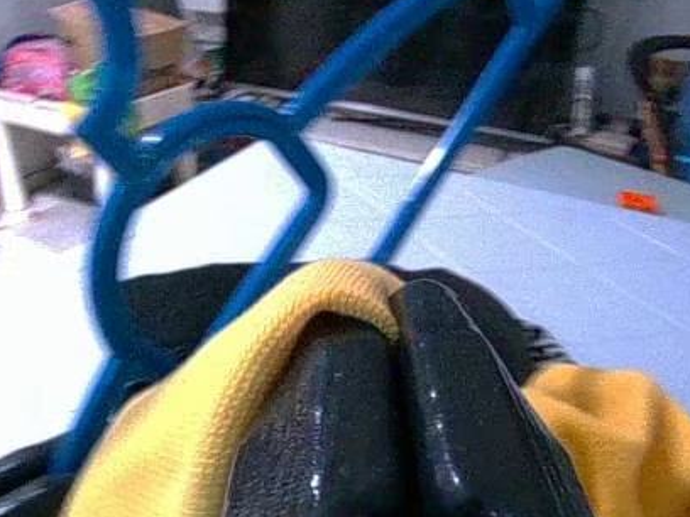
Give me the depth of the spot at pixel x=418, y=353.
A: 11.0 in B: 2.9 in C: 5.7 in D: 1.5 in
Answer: B
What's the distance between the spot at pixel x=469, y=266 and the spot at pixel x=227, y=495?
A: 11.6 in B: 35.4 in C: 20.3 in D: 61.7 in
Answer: C
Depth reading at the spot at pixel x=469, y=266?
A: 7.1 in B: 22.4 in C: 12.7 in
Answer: B
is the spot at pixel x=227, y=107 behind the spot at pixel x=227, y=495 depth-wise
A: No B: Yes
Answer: B
